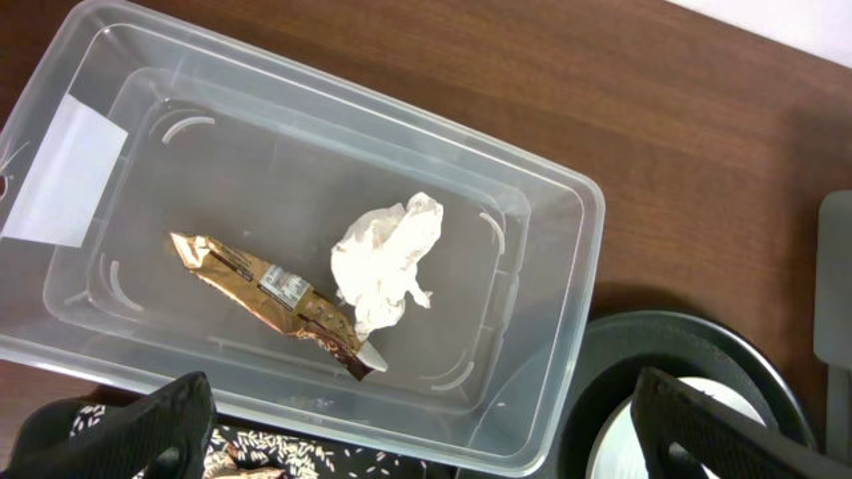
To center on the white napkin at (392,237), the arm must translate left.
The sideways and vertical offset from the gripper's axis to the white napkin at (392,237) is 2.4 cm to the left and 5.8 cm down.
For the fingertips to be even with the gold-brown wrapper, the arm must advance 18.1 cm.
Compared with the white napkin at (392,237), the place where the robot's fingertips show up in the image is lower.
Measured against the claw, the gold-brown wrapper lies left.
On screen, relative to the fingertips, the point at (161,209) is higher.
